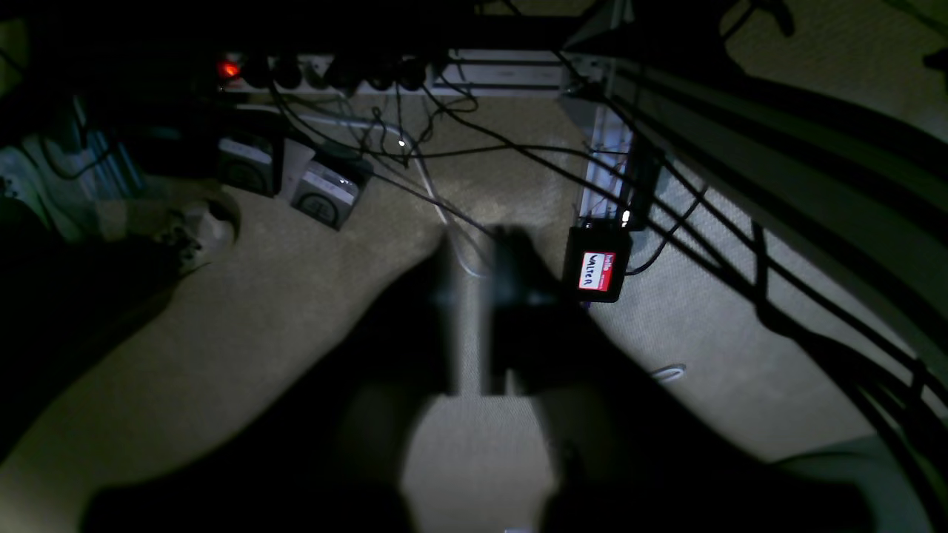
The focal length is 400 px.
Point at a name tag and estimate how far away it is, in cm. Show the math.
Location: (596, 267)
Endpoints: (593, 290), (599, 251)
Span in pixels = sqrt((599 - 593)**2 + (290 - 251)**2) = 39 px
Actual span ~ 7.0 cm
Depth = focal length * actual span / span in pixels = 400 * 7.0 / 39 = 71.8 cm
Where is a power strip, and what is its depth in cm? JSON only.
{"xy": [229, 69], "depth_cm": 52.9}
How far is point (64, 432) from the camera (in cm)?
117.5
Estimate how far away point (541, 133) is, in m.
0.683
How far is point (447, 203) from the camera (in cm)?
76.0
